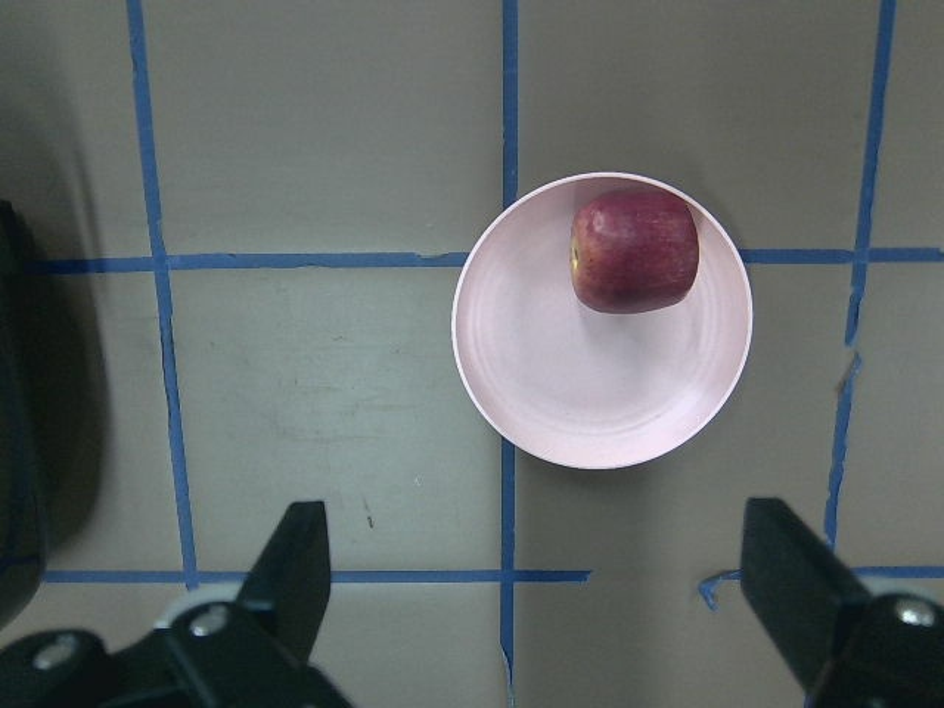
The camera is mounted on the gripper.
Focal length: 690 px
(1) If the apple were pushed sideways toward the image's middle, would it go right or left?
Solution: Left.
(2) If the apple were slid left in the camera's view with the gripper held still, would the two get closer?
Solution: Yes.
